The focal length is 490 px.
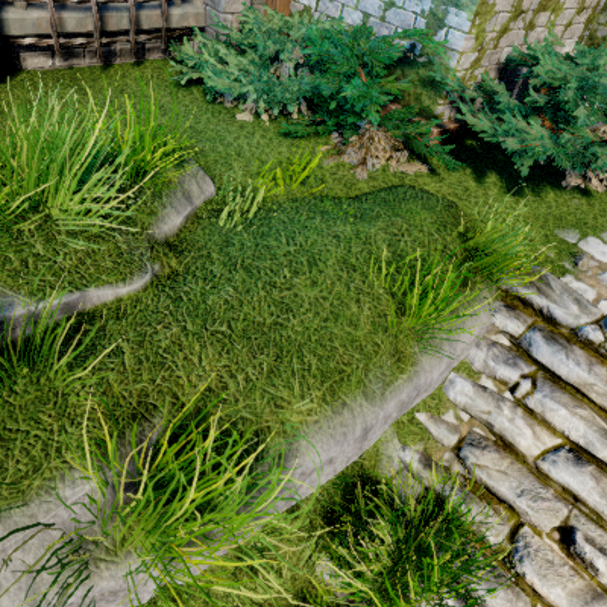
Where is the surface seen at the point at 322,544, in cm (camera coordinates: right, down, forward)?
(14, 190, 407)

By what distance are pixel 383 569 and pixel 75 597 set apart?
7.07 ft

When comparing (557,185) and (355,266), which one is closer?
(355,266)

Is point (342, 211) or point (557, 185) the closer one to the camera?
point (342, 211)

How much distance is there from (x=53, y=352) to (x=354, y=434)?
184 centimetres

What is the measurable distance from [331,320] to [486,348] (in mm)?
1791

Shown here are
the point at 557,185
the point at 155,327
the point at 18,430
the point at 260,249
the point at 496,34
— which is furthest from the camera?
the point at 557,185

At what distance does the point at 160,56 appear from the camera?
5.88m

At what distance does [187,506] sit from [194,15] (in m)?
5.66

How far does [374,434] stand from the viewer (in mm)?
3288

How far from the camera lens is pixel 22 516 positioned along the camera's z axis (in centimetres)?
223

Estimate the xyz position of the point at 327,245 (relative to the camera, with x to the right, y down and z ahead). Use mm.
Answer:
(180, -482, 3862)

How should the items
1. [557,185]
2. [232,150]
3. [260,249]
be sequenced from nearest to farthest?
1. [260,249]
2. [232,150]
3. [557,185]

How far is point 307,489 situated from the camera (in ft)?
10.0

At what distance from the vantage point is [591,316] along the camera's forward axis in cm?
440

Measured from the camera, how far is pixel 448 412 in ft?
14.2

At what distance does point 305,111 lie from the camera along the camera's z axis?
5441 mm

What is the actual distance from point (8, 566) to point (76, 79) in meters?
4.76

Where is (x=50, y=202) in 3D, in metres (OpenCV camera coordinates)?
(-1.68, -0.68, 3.11)

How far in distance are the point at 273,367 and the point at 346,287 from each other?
0.94m

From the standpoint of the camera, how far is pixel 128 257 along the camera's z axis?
3.19 m

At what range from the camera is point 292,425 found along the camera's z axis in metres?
2.88

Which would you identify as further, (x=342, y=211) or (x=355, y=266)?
(x=342, y=211)
